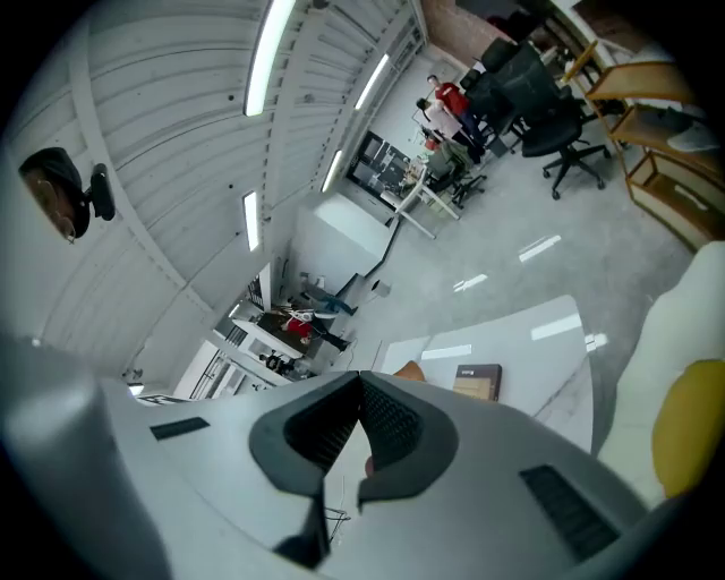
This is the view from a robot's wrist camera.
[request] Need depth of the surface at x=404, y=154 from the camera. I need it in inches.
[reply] I'd estimate 174.5 inches.
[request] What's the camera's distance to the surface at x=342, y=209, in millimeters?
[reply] Around 4851 millimeters.
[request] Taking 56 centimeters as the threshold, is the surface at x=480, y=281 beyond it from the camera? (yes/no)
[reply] yes
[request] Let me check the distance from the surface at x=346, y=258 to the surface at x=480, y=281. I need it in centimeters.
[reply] It's about 415.4 centimeters.
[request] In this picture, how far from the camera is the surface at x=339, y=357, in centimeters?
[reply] It's roughly 329.9 centimeters from the lens.
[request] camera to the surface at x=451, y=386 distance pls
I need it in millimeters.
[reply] Its depth is about 559 millimeters.
